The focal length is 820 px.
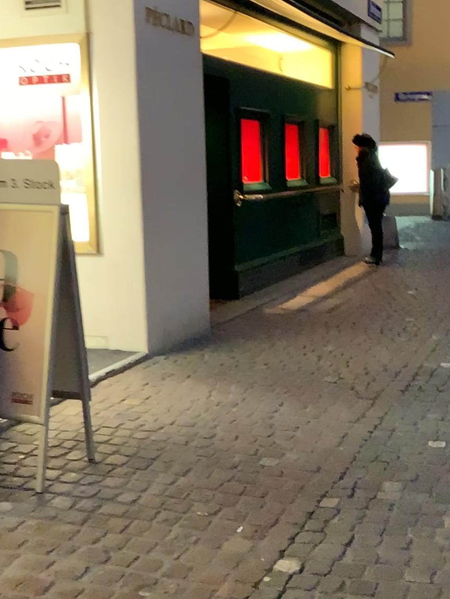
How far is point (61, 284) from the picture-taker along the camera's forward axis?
3.59m

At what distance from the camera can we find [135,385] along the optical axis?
15.6 ft

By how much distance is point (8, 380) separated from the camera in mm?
3550

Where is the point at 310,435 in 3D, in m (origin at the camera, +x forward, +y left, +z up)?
(3.95, -0.41, -0.64)

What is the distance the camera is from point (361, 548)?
2810mm

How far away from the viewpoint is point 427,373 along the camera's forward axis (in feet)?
15.8

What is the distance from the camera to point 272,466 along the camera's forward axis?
141 inches

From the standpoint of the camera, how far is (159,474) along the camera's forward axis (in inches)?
139

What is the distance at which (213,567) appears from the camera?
2768 mm

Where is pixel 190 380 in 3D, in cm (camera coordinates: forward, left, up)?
(484, 20, -47)

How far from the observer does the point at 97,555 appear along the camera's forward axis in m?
2.87
